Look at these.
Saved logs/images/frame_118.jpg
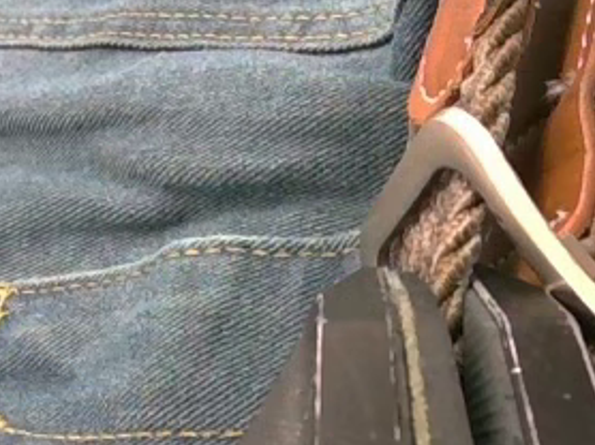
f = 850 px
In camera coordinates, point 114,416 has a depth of 14.8 centimetres.
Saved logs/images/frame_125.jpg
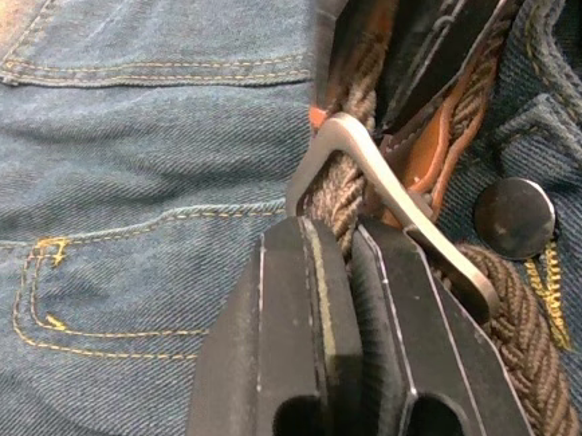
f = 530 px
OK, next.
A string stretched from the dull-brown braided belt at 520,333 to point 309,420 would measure 4.3 centimetres.
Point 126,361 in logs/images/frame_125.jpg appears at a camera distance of 14.0 centimetres.
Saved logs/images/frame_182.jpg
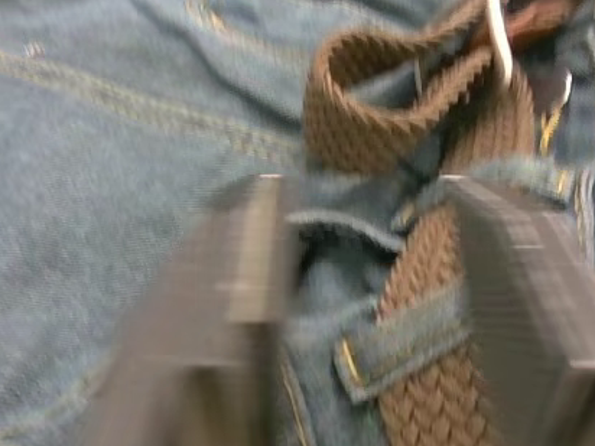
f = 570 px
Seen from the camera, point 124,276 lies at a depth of 16.1 centimetres.
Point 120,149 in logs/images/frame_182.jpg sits 18.9 centimetres from the camera.
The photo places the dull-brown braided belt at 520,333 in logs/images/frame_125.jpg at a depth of 8.3 centimetres.
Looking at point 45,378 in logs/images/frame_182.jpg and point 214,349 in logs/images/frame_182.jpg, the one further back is point 45,378 in logs/images/frame_182.jpg.
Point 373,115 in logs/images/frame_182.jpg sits 16.0 centimetres from the camera.
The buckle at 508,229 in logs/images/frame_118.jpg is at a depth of 8.6 centimetres.
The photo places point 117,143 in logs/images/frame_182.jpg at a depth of 19.1 centimetres.
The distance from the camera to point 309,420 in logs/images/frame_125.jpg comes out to 5.8 centimetres.
